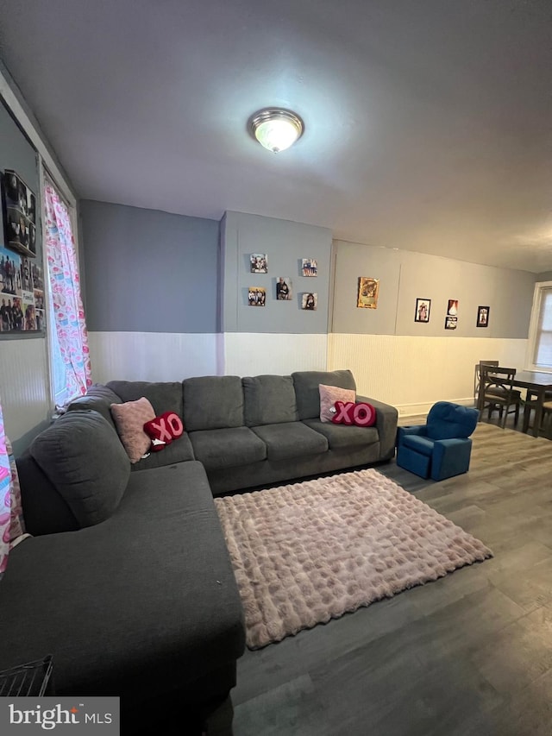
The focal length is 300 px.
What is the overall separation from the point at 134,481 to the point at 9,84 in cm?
204

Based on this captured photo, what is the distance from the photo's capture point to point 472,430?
2.77 meters

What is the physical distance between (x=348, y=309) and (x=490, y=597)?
3269 mm

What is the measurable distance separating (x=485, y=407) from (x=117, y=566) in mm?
5752

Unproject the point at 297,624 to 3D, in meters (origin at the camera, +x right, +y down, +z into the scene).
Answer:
(0.10, 1.14, 1.34)

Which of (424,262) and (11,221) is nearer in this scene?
(11,221)

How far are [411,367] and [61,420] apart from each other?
451 centimetres

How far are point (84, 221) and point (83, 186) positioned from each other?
38 centimetres

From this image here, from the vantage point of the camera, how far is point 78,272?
257 centimetres

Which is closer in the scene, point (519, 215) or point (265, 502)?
point (265, 502)

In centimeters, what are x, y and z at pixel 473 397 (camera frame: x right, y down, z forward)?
(351, 52, 535)

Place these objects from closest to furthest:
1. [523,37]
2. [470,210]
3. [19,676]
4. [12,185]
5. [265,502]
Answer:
[19,676] → [523,37] → [12,185] → [265,502] → [470,210]

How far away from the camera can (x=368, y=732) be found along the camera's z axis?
100 centimetres

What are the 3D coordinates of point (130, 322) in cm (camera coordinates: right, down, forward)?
(-152, -48, 316)

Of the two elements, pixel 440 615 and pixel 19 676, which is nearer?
pixel 19 676

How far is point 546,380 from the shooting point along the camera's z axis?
14.4ft

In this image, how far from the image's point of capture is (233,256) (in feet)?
10.3

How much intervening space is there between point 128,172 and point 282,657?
3.13 meters

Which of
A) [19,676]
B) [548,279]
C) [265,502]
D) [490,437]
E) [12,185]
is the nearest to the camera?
[19,676]

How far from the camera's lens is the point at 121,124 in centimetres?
175

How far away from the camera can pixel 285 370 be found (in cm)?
357

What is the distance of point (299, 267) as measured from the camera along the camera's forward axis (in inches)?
135

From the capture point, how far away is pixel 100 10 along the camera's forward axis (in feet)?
3.61
